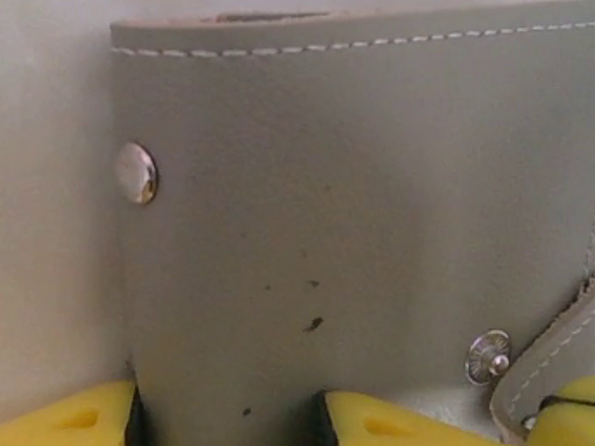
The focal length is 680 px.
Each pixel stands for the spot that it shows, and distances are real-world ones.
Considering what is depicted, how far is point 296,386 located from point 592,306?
5.5 cm

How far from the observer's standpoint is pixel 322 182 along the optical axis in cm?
7.9

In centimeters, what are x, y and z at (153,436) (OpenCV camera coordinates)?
(-1.8, 2.6, 8.4)

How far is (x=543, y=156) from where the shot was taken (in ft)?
0.327

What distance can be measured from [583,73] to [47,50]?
0.073 meters

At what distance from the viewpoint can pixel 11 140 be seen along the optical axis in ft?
0.244

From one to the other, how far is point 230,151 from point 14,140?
25 millimetres

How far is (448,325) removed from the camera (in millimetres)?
100

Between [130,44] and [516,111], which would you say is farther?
[516,111]

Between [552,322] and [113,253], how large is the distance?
7.1 centimetres

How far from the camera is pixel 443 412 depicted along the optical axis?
0.106m

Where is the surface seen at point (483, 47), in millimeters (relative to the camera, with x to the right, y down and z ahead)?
(23, -22, 87)

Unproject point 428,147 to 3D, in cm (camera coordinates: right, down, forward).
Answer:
(1.6, -0.9, 8.7)

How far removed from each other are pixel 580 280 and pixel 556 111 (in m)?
0.031

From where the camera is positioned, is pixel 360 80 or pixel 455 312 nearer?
pixel 360 80

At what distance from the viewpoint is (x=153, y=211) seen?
0.072 m

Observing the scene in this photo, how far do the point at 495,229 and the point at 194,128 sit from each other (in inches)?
1.96

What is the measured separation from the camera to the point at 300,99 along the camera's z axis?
74mm

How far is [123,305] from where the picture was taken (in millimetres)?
90

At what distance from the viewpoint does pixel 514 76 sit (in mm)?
91
